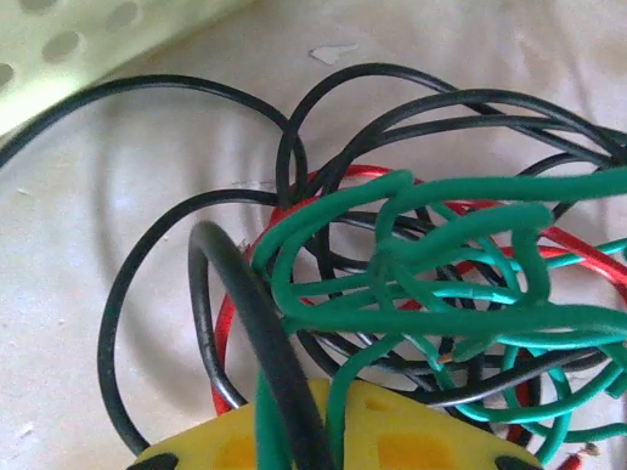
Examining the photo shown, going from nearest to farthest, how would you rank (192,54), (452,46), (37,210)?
(37,210), (192,54), (452,46)

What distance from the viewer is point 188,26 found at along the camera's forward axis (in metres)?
0.13

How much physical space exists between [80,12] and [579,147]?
0.461 ft

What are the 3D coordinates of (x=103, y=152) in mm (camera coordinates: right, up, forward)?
(-52, 21, 120)

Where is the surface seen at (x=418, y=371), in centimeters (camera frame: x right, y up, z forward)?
(2.3, -3.0, 10.5)

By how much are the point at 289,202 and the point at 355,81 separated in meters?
0.05

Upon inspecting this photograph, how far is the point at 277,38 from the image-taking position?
0.468 ft

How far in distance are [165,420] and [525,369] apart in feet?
0.26

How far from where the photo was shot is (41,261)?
0.11 metres

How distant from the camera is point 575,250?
0.13m

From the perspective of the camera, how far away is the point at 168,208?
12.0 centimetres

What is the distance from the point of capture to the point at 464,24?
0.536ft

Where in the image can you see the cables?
[461, 265]

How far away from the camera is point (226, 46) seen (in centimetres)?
13.7

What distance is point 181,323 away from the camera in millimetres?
113

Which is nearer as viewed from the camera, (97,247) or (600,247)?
(97,247)
